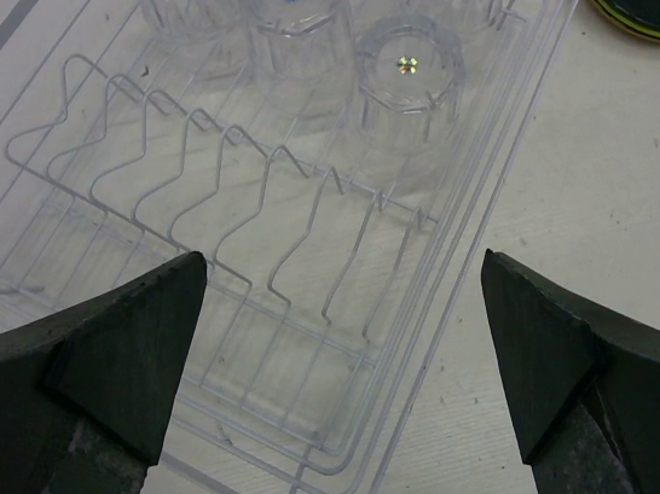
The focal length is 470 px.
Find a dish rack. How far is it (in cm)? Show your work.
Location: (155, 162)
Endpoints: (42, 62), (478, 240)
Size in the image = √((478 - 42)² + (240 - 62)²) = 471 px
Real size ≈ 38.9 cm
Distance = focal length · real size / size in the image = 470 · 38.9 / 471 = 38.8 cm
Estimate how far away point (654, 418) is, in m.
0.06
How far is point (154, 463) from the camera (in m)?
0.11
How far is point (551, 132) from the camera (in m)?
0.38
